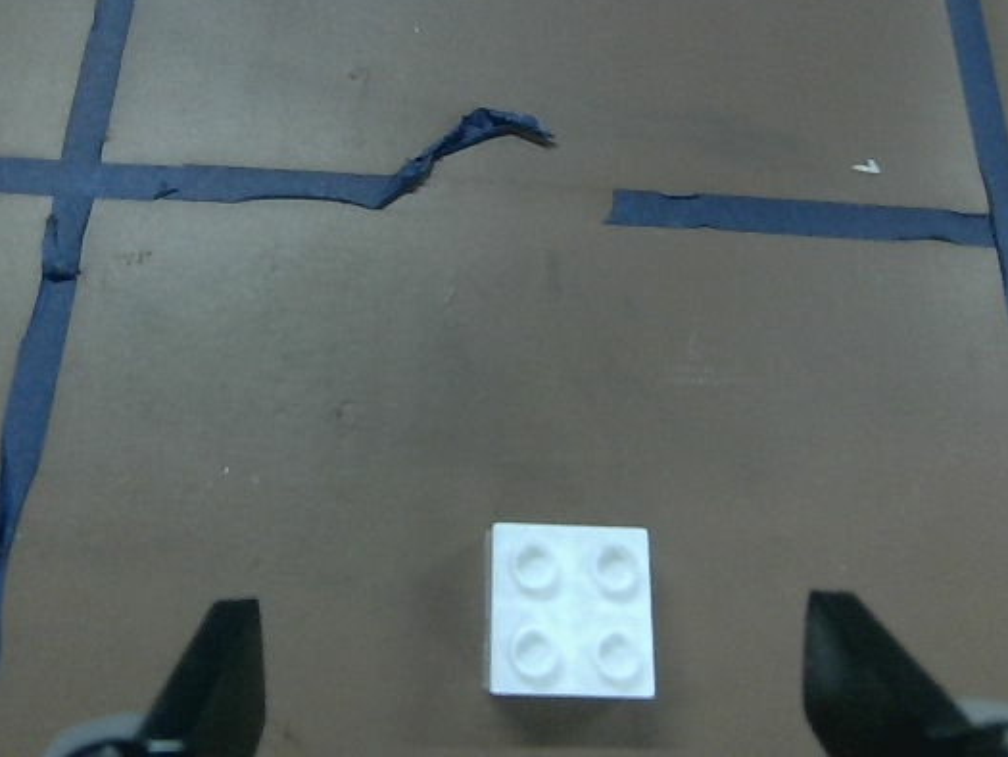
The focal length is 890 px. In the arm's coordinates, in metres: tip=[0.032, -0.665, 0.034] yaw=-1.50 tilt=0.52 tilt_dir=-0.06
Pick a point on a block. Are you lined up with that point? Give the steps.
Block: pixel (567, 621)
Going straight down, the gripper lands at: (518, 622)
Offset right in the image ≈ 0.010 m
Offset up in the image ≈ 0.000 m
Image right, in the arm's axes = (cos(yaw), sin(yaw)) = (cos(-1.50), sin(-1.50)) = (0.071, -0.997)
Image up, in the arm's axes = (-sin(yaw), cos(yaw)) = (0.997, 0.071)
Move = offset right × image right + offset up × image up = 0.010 × (0.071, -0.997) + 0.000 × (0.997, 0.071) = (0.001, -0.010) m
Target = tip + move = (0.032, -0.665) + (0.001, -0.010) = (0.033, -0.675) m
Distance to move = √(0.001² + (-0.010)²) = 0.010 m
Lined up (within 0.02 m)? 0.010 < 0.02, so yes
